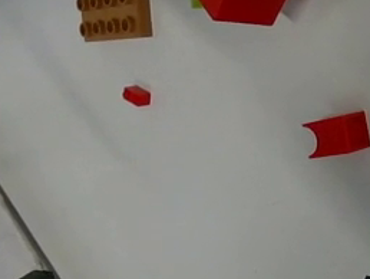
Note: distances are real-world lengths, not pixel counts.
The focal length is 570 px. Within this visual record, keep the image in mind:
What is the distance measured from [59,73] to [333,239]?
259 millimetres

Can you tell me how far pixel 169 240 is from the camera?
1.197ft

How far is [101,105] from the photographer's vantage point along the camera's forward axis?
15.81 inches

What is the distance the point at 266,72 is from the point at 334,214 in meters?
0.077

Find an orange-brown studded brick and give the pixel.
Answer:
(115,9)

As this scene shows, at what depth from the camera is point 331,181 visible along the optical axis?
0.259m

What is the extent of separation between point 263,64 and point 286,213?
75 mm

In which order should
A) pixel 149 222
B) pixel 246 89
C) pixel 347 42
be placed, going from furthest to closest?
pixel 149 222
pixel 246 89
pixel 347 42

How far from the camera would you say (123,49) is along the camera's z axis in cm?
36.9

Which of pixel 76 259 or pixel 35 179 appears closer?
pixel 76 259

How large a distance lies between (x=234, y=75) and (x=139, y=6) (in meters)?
0.078

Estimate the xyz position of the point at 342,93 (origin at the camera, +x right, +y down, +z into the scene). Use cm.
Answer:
(6.9, -2.0, 24.8)

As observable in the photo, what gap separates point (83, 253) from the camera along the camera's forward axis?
461mm

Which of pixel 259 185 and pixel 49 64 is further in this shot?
pixel 49 64

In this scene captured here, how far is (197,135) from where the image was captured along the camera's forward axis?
327 millimetres

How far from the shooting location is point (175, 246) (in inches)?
14.23

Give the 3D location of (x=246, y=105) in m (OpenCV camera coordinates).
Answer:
(0.032, -0.017, 0.293)

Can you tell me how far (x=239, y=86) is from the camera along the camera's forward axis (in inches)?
11.66
